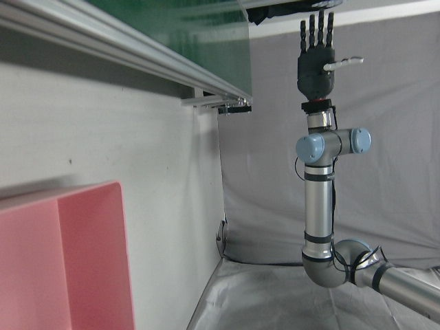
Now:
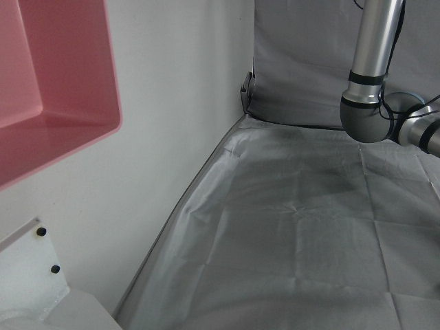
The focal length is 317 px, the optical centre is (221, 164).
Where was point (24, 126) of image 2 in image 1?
out of view
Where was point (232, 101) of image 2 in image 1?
[209, 252]
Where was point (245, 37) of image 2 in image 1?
[216, 194]
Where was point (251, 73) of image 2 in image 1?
[223, 221]
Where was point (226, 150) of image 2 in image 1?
[208, 303]
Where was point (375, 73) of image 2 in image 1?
[324, 234]
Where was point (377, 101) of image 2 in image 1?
[330, 255]
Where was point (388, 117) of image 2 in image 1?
[341, 267]
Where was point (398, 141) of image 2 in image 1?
[355, 284]
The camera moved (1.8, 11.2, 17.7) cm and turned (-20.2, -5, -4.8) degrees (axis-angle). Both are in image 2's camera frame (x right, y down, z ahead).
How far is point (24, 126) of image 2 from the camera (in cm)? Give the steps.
Same point in image 1: out of view, so can't triangulate
Depth by eye ≈ 33.3 cm
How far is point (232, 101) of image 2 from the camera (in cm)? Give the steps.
Same point in image 1: (209, 252)
Lens distortion: small
Without the rotation = (209, 252) rotated by (20.2, 5, 4.8) degrees = (234, 138)
Parallax in y = 138 - 101 = 37 px
Pixels from centre = 138 - 164 = -26 px
Depth = (focal length · move down - pixels from centre · move ahead) / parallax = (317 · 11.2 - (-26) · 17.7) / 37 = (3550.4 - (-460.2)) / 37 = 4010.6 / 37 = 108.4 cm
